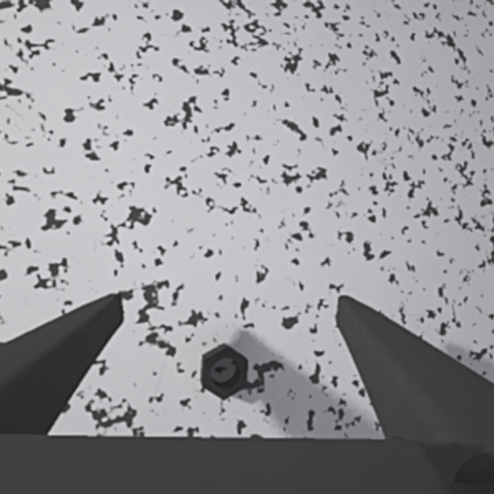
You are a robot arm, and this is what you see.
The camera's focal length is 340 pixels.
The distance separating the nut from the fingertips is 6.7 cm.
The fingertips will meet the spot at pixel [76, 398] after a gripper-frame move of 8.6 cm left, 6.2 cm down and 1.4 cm forward.
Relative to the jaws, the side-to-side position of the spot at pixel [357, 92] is 8.6 cm right.
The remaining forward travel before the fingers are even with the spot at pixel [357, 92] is 13.1 cm.
